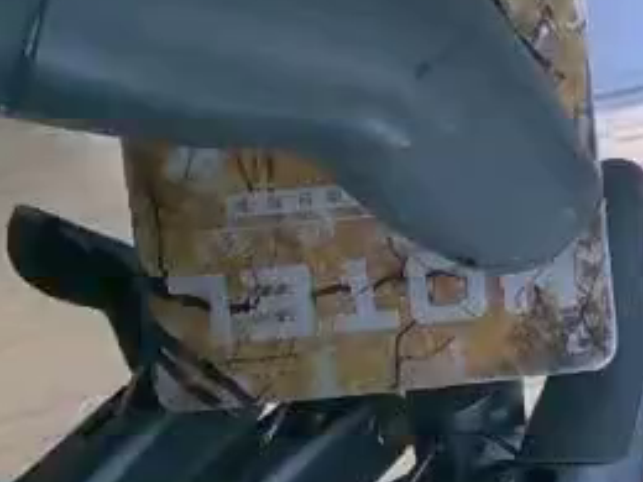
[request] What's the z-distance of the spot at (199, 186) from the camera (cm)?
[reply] 12.6
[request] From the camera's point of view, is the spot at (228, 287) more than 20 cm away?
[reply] No
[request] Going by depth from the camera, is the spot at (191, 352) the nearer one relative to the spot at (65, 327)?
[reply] Yes
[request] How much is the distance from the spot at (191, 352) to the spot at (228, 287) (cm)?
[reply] 0.9
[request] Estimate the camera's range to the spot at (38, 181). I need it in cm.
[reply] 23.8
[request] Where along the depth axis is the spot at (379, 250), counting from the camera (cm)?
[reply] 12.4
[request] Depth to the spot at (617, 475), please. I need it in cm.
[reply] 12.8
